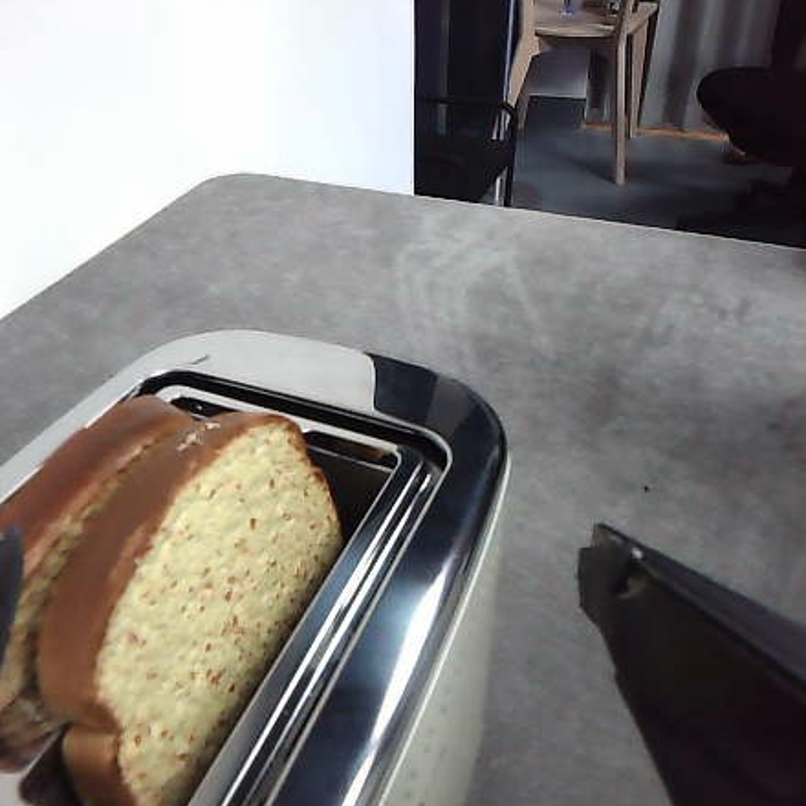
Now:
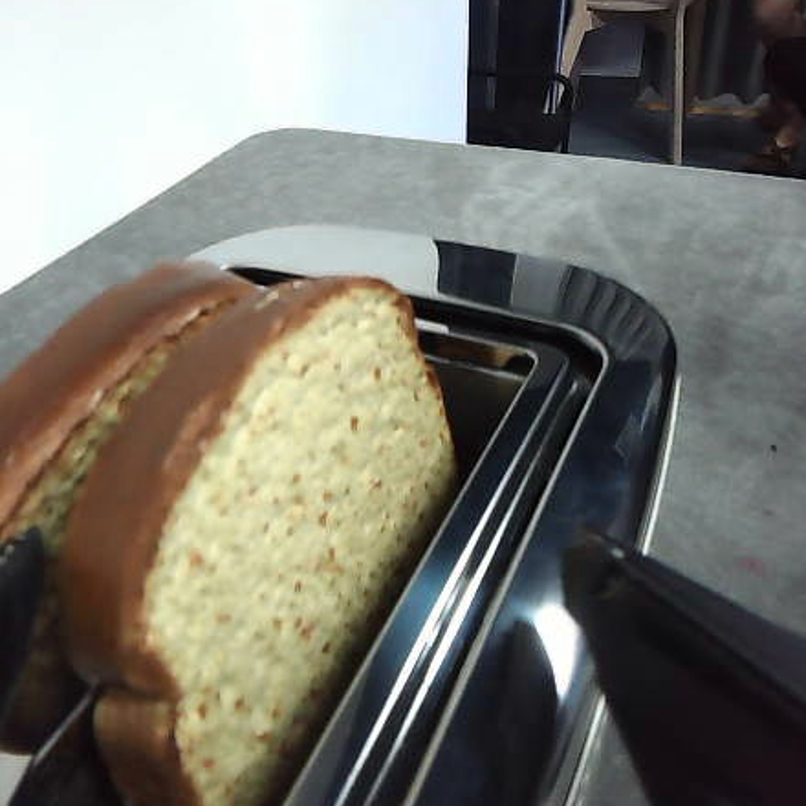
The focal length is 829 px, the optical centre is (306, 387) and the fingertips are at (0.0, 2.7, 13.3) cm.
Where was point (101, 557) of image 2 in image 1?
[67, 640]
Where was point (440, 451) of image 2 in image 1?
[328, 529]
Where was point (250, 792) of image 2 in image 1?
[173, 795]
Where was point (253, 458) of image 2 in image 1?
[174, 562]
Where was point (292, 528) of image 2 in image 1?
[203, 606]
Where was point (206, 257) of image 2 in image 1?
[152, 361]
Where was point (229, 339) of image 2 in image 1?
[159, 476]
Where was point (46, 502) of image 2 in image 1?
[32, 596]
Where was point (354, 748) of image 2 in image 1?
[243, 756]
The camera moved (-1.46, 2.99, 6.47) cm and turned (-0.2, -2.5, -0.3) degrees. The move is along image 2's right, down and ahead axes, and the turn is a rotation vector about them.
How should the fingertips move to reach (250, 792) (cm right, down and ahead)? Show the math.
Match in image 1: (173, 795)
Lens distortion: small
Without the rotation = (173, 795) rotated by (0.2, 2.5, 0.3) degrees = (208, 788)
Disparity in x = 208 - 250 = -42 px
Pixels from centre = 208 - 306 = -98 px
Depth = (focal length × move right - pixels from centre × move ahead) / disparity = (829 × (-1.46) - (-98) × 6.47) / (-42) = (-1210.34 - (-634.06)) / (-42) = -576.28 / (-42) = 13.7 cm
Right of the camera = (x - centre x) × depth / focal length = (250 - 306) × 13.7 / 829 = -0.9 cm
Down from the camera = (y - centre y) × depth / focal length = (792 - 387) × 13.7 / 829 = 6.7 cm
Offset = (right, down, depth) - fingertips = (-0.9, 6.7, 13.7) - (0.0, 2.7, 13.3) = (-0.9, 4.0, 0.4) cm
Would closing now pinch that exact spot? no
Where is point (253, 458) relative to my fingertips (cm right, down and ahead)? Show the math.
Match in image 1: (174, 562)
Lens distortion: small
Without the rotation = (174, 562) rotated by (0.2, 2.5, 0.3) degrees = (210, 557)
Disparity in y = 557 - 458 = 99 px
Pixels from centre = 557 - 387 = 170 px
Depth = (focal length × move down - pixels from centre × move ahead) / disparity = (829 × 2.99 - 170 × 6.47) / 99 = (2478.71 - 1099.9) / 99 = 1378.81 / 99 = 13.9 cm
Right of the camera = (x - centre x) × depth / focal length = (253 - 306) × 13.9 / 829 = -0.9 cm
Down from the camera = (y - centre y) × depth / focal length = (458 - 387) × 13.9 / 829 = 1.2 cm
Offset = (right, down, depth) - fingertips = (-0.9, 1.2, 13.9) - (0.0, 2.7, 13.3) = (-0.9, -1.5, 0.6) cm
Would closing now pinch that exact spot? maybe
